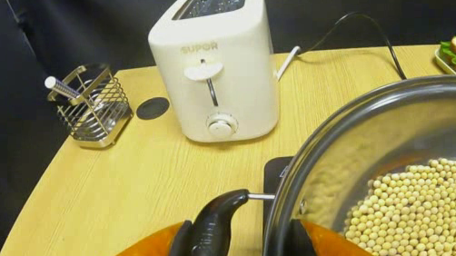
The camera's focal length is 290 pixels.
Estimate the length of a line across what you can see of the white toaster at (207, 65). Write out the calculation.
Real span ≈ 11.1 cm
Endpoints: (160, 73), (270, 55)
Span in pixels = √((270 - 160)² + (73 - 55)²) = 111 px
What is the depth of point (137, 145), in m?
0.350
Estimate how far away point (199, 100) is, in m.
0.292
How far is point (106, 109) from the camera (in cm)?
35.0
